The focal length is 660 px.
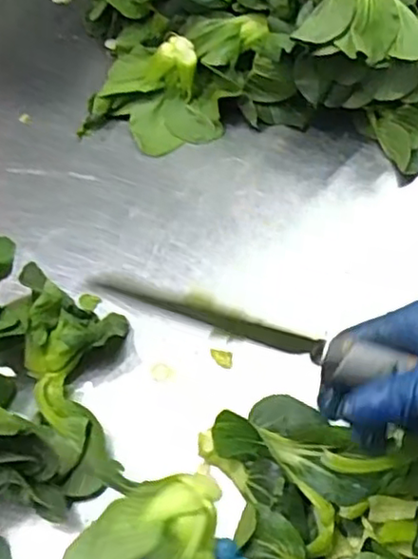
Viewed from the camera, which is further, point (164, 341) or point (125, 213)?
point (125, 213)

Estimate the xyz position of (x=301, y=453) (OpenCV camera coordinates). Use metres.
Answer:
(0.059, 0.111, 0.416)

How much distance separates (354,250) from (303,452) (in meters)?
0.179

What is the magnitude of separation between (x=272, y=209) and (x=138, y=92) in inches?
6.50

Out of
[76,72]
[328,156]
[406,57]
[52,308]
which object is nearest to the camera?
[52,308]

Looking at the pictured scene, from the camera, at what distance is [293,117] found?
0.581m

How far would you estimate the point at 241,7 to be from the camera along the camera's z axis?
573mm

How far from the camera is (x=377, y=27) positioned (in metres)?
0.507

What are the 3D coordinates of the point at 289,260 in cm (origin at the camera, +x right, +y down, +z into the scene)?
(6.4, -1.5, 52.1)

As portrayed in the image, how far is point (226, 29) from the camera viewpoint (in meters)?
0.580

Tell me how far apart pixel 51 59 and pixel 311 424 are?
0.445 metres

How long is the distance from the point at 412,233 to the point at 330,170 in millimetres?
91

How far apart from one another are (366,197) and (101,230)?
0.222 m

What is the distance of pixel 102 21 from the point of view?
658 millimetres

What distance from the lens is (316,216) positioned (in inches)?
21.22

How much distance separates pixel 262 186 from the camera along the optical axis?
556 mm

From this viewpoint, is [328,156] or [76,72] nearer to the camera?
[328,156]

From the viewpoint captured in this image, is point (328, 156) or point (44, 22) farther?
point (44, 22)

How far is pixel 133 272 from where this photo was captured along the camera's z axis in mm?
518

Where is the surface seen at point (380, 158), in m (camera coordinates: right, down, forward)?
(0.150, -0.106, 0.564)

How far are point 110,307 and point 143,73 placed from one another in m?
0.229

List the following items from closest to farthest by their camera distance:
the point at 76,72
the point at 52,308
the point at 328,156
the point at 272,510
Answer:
the point at 272,510
the point at 52,308
the point at 328,156
the point at 76,72

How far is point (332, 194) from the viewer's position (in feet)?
1.801
